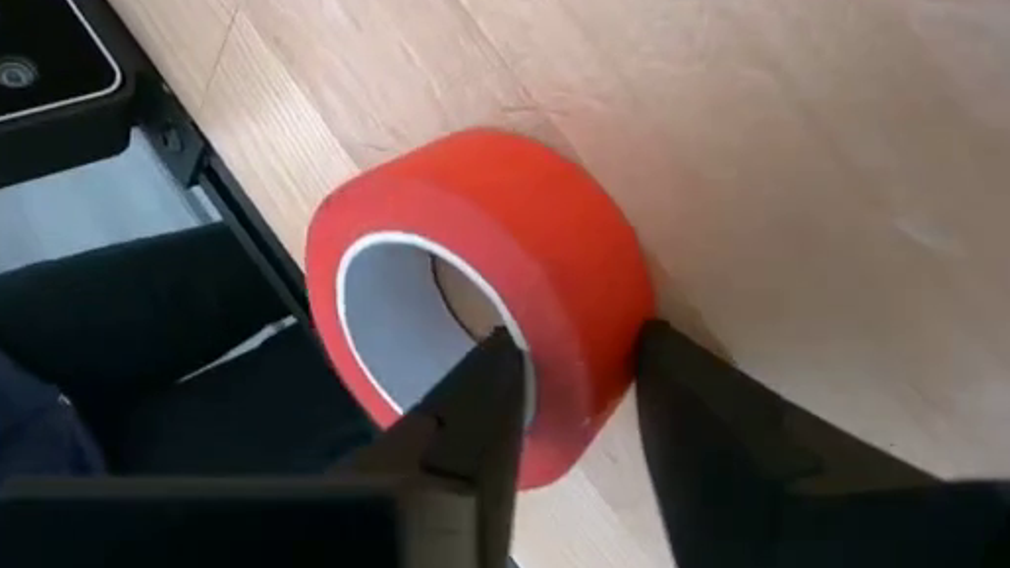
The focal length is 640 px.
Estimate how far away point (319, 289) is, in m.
0.126
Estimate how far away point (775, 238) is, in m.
0.084
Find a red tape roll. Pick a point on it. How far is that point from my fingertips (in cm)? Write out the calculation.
Where the fingertips would meet: at (577, 346), depth ~ 10.9 cm
Red tape roll: at (484, 203), depth ~ 9.6 cm
Forward = object depth - fingertip depth = 9.6 - 10.9 = -1.3 cm
Right of the fingertips ~ -1.5 cm
Down from the fingertips ~ -2.4 cm
Straight-line distance = sqrt(forward**2 + right**2 + down**2) = sqrt((-1.3)**2 + (-1.5)**2 + (-2.4)**2) = 3.1 cm
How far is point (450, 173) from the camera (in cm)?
10.0
